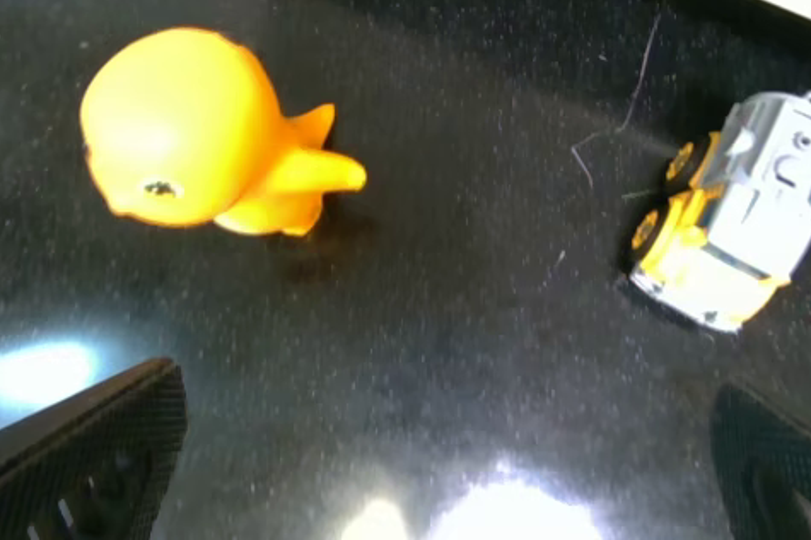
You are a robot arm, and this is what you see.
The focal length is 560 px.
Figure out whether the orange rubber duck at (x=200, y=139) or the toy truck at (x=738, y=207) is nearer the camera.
orange rubber duck

